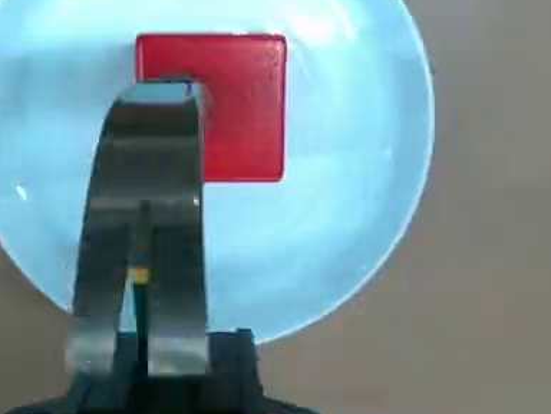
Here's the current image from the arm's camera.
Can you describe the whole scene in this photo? A dark gripper reaches in from the lower left over a round, light-blue plate. A red, square-faced block sits on the plate near the gripper's tip. The surface around the plate is a plain greyish brown.
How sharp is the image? Slightly blurry and low-resolution.
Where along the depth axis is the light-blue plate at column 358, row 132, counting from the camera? Around 240 mm
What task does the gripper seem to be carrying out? It seems to be picking up a red block from a plate or placing it there.
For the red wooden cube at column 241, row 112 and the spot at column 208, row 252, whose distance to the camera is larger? The spot at column 208, row 252
